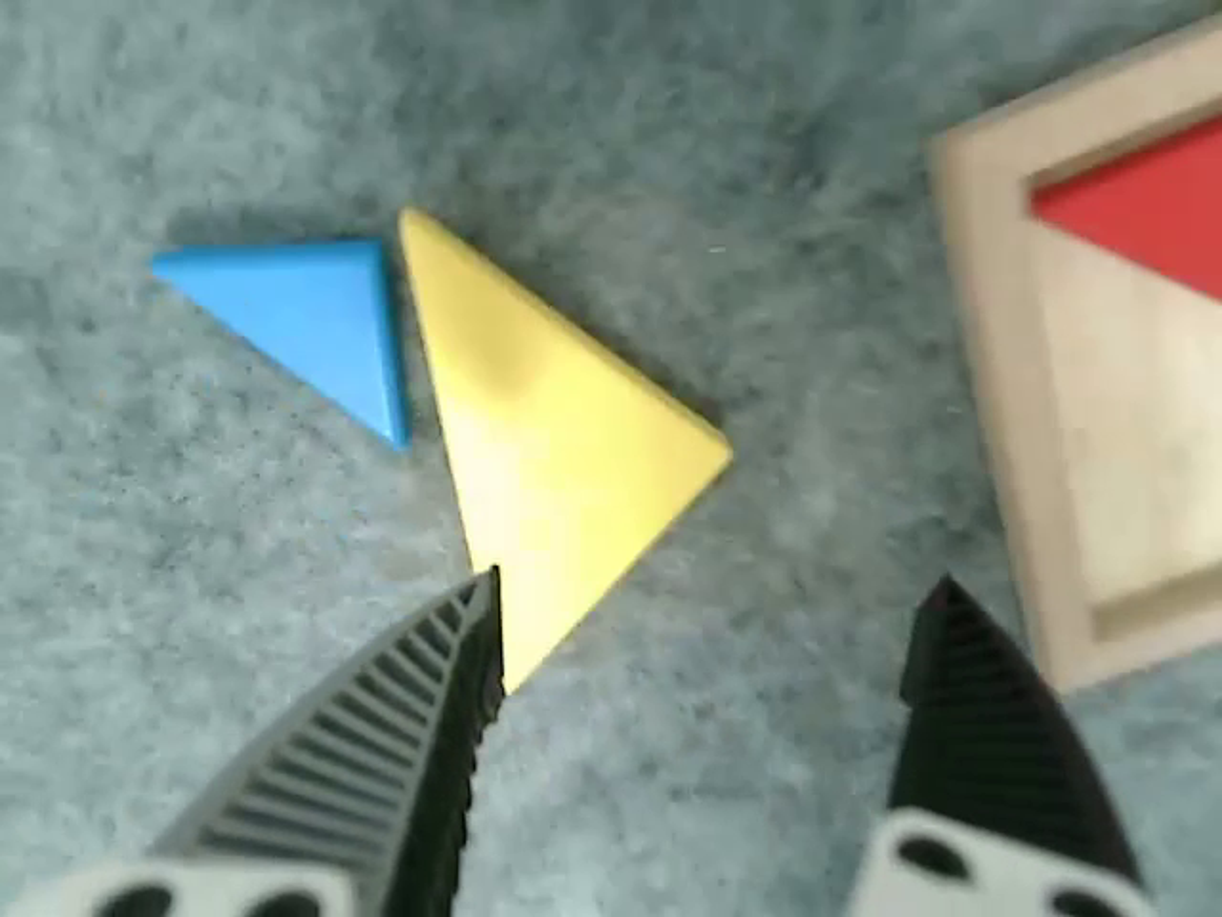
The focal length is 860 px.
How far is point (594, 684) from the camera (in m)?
0.183
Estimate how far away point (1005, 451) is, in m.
0.153
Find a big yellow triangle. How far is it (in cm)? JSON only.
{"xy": [545, 459], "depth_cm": 15.0}
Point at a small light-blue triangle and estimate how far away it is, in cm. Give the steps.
Position in the image: (304, 316)
Endpoints: (273, 360), (360, 239)
Size in the image = sqrt((360 - 273)^2 + (360 - 239)^2) = 149 px
Physical size ≈ 2.5 cm
Distance = focal length * physical size / size in the image = 860 * 2.5 / 149 = 14.4 cm
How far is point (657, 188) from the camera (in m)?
0.135
